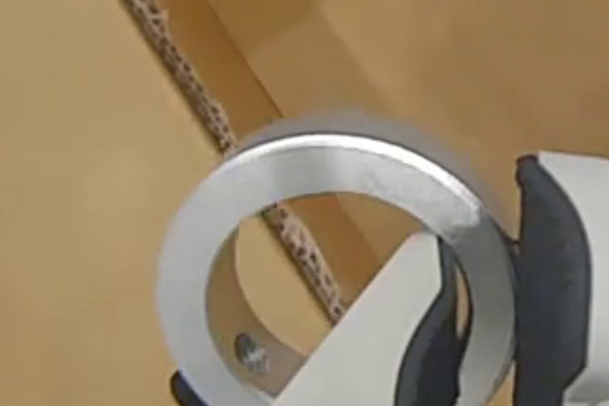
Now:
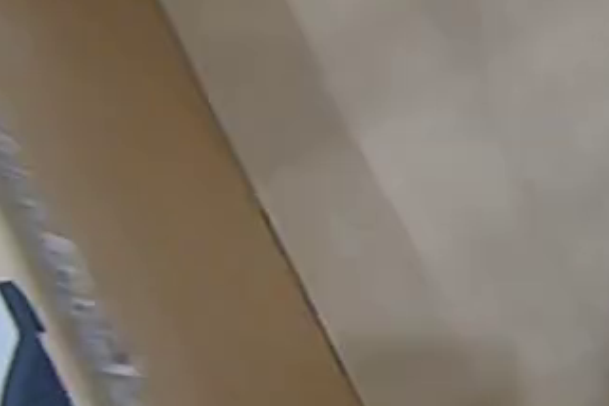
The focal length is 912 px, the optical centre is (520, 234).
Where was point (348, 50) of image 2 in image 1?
out of view
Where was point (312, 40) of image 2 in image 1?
out of view
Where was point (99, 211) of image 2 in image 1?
out of view
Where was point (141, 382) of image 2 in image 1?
[171, 22]
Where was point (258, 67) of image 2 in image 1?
out of view
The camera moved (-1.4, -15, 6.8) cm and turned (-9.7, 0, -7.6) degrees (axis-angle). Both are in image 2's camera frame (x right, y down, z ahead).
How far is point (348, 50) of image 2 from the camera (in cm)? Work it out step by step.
In image 1: out of view, so can't triangulate
Estimated depth ≈ 33.1 cm
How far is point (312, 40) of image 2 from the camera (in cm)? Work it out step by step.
In image 1: out of view, so can't triangulate
Estimated depth ≈ 33.1 cm
